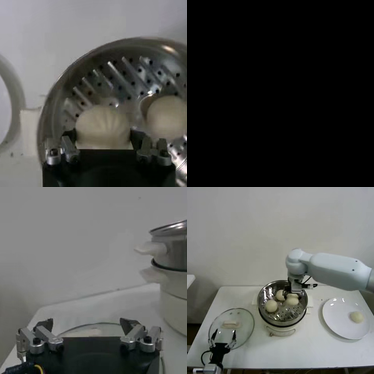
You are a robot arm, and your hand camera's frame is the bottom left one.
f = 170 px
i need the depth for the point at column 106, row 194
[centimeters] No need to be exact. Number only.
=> 60
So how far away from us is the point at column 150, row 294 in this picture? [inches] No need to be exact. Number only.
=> 23
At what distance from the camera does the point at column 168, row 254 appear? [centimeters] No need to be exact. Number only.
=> 33
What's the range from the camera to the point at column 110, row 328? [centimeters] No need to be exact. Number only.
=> 44
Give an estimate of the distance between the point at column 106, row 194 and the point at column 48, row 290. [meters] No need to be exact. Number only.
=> 0.43
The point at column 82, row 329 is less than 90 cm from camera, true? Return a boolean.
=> true
